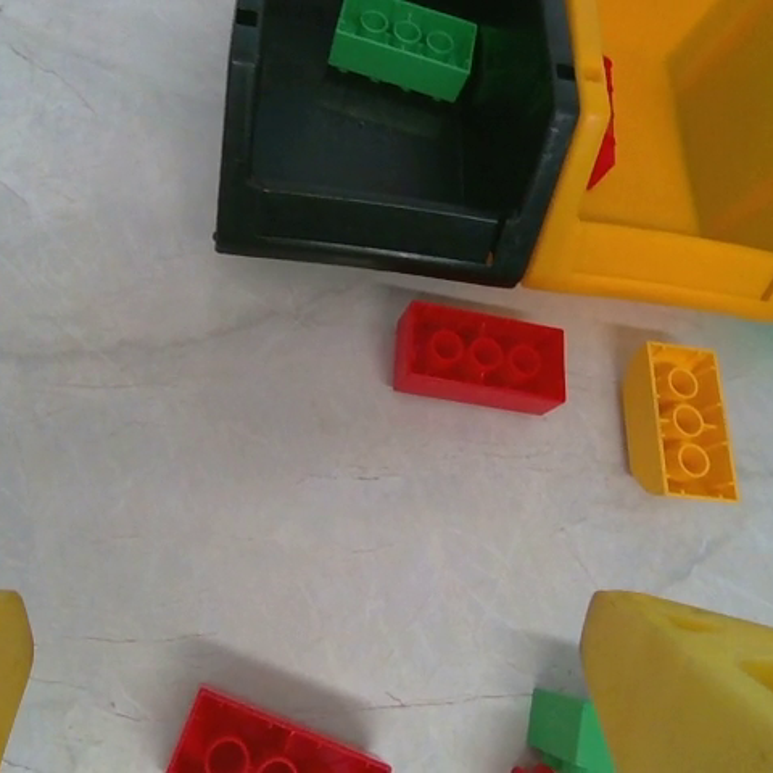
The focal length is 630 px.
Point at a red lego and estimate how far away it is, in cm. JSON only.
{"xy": [459, 355], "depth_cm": 24.3}
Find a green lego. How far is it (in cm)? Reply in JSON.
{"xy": [401, 44], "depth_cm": 28.7}
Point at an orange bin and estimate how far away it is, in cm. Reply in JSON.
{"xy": [706, 218], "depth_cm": 30.3}
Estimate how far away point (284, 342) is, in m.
0.256
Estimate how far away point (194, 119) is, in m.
0.284
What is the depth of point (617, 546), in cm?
25.1
